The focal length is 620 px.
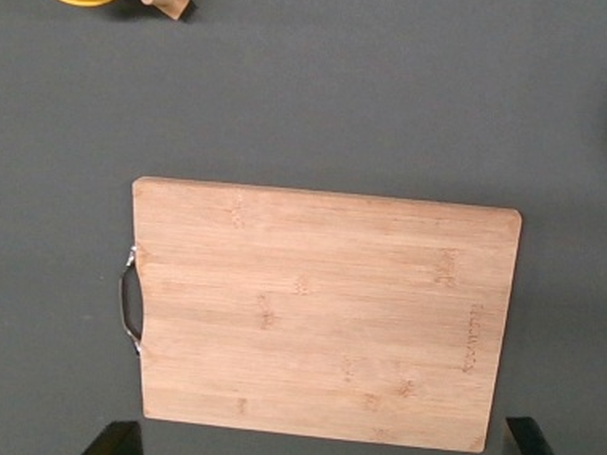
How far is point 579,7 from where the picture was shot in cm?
45.2

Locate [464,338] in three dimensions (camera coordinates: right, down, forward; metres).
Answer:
(0.143, 0.098, 0.535)

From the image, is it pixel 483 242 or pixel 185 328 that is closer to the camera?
pixel 483 242

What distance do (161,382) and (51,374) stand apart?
0.375 ft

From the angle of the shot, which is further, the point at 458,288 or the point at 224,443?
the point at 224,443

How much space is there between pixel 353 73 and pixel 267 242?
0.522 feet

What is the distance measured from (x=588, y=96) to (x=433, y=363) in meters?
0.26

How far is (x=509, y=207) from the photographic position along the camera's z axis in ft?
1.66

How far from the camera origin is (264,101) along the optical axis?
51.2 cm

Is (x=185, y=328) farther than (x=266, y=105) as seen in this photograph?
Yes

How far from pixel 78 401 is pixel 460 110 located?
46.0 centimetres

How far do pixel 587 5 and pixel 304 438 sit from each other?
0.46 m

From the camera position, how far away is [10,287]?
60.1 cm

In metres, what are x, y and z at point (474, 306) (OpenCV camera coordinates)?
(0.149, 0.068, 0.524)

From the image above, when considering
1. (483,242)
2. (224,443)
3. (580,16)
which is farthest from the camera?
(224,443)

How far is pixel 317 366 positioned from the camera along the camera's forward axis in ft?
1.86

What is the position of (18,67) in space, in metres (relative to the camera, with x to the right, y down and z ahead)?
(-0.236, -0.133, 0.535)

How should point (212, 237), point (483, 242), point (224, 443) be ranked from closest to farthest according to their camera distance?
point (483, 242), point (212, 237), point (224, 443)

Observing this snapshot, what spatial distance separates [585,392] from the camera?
1.795ft

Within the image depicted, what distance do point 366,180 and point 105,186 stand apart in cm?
22.8

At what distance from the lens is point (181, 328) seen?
576mm

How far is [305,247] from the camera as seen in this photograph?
53.2 centimetres

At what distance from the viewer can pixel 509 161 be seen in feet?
1.63
